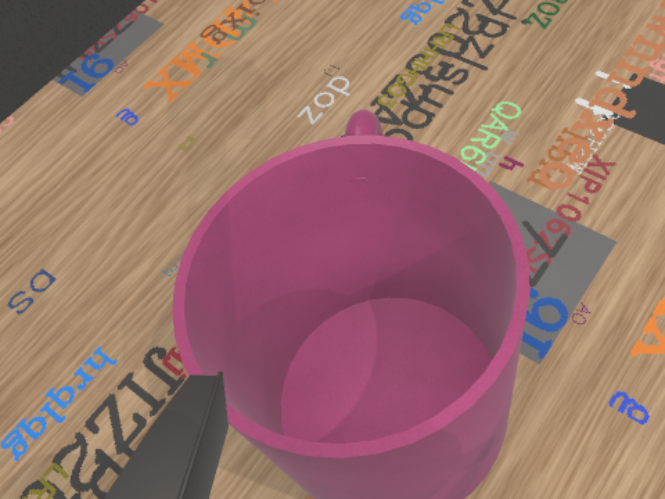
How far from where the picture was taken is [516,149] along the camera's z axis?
0.294 meters

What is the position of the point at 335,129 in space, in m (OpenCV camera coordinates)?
(0.002, -0.058, 0.319)

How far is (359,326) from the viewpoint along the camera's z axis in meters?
0.260

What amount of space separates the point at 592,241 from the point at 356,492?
0.495 feet

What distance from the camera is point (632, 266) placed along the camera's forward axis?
0.255m

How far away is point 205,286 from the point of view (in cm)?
18.0

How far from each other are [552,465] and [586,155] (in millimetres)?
137

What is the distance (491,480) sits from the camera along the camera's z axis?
0.225 meters

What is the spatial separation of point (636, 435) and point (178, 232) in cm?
20.7

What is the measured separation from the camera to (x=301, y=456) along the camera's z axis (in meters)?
0.143

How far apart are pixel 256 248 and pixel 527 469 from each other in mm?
121

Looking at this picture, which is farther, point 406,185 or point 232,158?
point 232,158

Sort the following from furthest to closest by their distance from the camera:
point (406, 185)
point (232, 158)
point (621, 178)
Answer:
point (232, 158)
point (621, 178)
point (406, 185)

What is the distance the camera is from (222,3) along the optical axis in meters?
0.382

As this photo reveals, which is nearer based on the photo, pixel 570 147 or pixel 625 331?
pixel 625 331

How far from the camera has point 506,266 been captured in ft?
0.562

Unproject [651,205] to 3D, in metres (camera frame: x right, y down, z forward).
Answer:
(0.134, -0.018, 0.267)
